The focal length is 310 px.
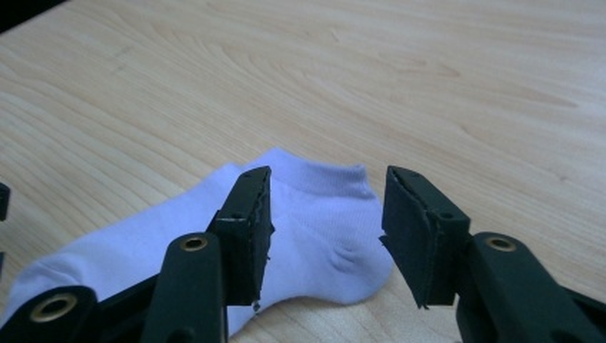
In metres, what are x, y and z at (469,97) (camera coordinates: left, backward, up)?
(-0.111, -0.206, 0.049)

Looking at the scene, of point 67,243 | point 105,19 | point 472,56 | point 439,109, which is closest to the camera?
point 67,243

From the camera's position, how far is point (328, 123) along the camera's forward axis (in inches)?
7.99

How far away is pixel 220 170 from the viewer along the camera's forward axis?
0.602 ft

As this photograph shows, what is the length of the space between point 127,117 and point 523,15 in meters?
0.326

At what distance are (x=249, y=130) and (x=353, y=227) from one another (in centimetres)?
9.9

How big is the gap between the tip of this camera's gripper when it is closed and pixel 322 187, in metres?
0.054

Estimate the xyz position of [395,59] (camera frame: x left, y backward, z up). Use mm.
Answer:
(-71, -237, 86)

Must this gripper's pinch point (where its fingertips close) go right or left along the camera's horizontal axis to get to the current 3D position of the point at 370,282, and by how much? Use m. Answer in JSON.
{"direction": "right", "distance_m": 0.022}

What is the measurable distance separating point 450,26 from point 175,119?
0.233m

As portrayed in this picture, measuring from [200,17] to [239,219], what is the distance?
29.3 cm

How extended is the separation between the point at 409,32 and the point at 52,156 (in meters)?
0.283

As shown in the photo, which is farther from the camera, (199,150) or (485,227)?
(199,150)

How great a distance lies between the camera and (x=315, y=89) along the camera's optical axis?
224 millimetres

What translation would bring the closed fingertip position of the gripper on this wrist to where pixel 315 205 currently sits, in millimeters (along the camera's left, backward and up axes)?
(2, -50, -11)

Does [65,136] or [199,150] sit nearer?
[199,150]

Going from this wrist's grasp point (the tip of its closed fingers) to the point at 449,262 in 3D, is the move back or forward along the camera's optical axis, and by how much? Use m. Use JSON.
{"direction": "back", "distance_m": 0.040}

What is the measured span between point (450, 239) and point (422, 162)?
0.379ft

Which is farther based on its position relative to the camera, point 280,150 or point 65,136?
point 65,136

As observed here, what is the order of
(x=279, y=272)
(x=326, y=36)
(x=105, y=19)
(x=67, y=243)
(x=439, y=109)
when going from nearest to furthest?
1. (x=279, y=272)
2. (x=67, y=243)
3. (x=439, y=109)
4. (x=326, y=36)
5. (x=105, y=19)

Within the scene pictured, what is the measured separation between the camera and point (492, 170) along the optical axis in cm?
17.1

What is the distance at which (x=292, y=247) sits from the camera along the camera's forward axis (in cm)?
14.2

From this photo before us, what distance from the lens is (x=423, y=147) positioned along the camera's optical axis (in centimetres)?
18.5

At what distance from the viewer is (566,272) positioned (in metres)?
0.137

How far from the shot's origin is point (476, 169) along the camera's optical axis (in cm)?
17.2

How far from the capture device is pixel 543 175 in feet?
0.547

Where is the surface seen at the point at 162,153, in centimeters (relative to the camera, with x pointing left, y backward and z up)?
(9.1, -20.1, 1.1)
